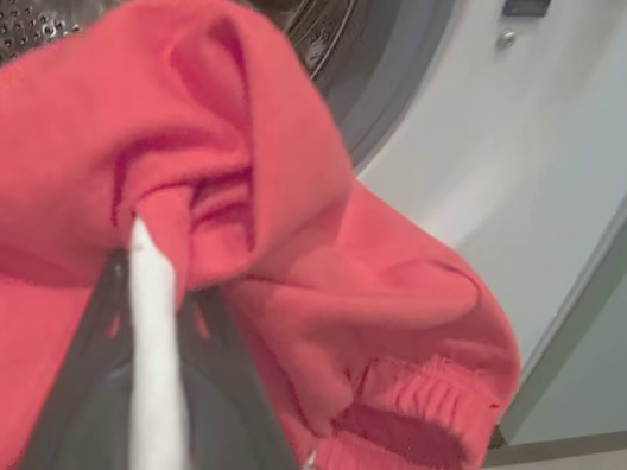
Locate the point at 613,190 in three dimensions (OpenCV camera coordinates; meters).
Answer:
(0.167, -0.026, 0.377)

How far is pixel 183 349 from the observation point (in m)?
0.077

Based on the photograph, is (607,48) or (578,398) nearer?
(607,48)

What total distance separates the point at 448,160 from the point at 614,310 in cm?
20.4

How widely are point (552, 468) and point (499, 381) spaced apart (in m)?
0.578

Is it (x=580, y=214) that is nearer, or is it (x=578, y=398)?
(x=580, y=214)

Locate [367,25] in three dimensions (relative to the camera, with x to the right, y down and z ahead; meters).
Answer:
(0.027, -0.107, 0.309)

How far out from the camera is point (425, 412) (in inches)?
6.71

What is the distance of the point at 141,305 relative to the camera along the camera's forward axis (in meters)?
0.077

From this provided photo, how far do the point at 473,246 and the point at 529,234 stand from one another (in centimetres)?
3.4

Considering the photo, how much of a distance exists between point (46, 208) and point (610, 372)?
1.774 ft

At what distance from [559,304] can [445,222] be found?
0.123m

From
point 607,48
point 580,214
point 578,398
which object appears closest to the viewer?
point 607,48

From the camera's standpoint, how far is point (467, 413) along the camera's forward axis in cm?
17.5

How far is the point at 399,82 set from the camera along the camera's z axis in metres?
0.308

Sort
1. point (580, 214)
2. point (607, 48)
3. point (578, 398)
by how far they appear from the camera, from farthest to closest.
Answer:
point (578, 398), point (580, 214), point (607, 48)

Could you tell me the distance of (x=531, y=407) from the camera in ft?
1.801

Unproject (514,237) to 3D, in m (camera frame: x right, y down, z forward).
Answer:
(0.116, 0.001, 0.383)

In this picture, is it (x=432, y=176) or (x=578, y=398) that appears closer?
(x=432, y=176)

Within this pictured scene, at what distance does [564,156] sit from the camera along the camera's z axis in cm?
34.7

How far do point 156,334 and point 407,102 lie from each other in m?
0.270

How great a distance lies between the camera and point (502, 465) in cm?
67.5

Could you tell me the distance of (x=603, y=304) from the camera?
0.464 metres
